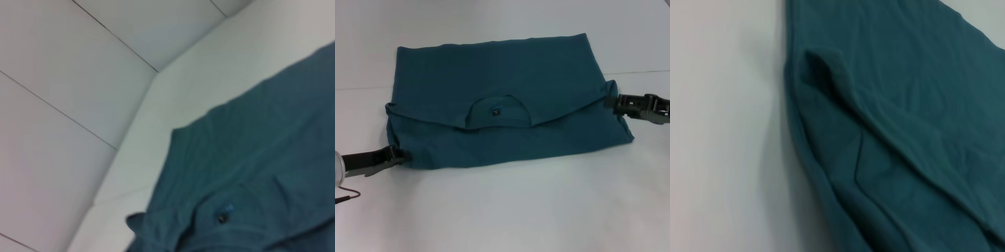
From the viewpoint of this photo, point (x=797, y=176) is 0.219m away.
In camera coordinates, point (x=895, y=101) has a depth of 0.321m.
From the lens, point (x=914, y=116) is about 0.325m away.
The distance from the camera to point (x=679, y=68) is 0.204m.
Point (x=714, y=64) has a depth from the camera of 0.220m.
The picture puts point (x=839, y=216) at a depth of 0.220m.
